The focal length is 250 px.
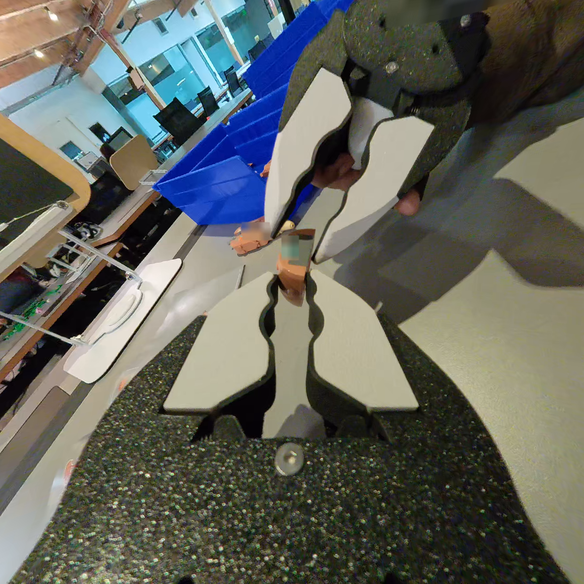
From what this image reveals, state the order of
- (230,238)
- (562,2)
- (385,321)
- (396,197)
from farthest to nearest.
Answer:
(230,238)
(562,2)
(396,197)
(385,321)

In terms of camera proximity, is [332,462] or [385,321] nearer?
[332,462]

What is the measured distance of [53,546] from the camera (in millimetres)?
42

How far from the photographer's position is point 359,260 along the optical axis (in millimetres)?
224

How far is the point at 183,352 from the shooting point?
0.260 ft

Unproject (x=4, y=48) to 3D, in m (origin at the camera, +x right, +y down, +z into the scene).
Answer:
(-4.749, -4.016, 4.041)

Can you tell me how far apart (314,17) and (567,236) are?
0.59 m

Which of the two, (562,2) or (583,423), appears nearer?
(583,423)

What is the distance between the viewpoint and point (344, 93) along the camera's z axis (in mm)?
131

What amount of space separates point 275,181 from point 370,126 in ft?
0.23

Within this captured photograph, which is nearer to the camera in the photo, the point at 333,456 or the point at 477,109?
the point at 333,456

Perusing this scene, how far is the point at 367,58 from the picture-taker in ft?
0.42

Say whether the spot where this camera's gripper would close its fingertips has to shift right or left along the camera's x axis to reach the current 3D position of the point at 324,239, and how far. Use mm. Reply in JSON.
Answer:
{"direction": "right", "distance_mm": 18}

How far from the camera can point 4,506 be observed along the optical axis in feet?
0.88

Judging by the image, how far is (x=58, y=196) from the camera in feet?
1.28

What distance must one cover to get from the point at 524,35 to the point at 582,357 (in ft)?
0.73

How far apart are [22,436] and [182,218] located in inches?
18.86

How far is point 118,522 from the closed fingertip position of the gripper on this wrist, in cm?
11.7

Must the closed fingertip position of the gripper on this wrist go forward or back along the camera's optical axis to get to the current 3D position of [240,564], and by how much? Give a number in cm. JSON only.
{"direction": "back", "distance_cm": 10.7}

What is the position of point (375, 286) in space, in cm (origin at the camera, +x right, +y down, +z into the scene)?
(6.8, -0.5, 19.8)

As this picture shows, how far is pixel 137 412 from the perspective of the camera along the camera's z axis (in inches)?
2.45

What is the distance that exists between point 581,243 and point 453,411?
0.536 ft

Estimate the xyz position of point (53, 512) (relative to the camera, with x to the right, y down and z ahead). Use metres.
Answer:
(-0.180, 0.167, 0.185)

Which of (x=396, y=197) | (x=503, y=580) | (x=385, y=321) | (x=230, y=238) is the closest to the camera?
(x=503, y=580)

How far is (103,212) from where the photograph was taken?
2.07 meters

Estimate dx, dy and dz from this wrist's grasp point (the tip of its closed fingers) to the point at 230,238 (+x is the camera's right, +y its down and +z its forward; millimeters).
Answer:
(-99, -77, 251)
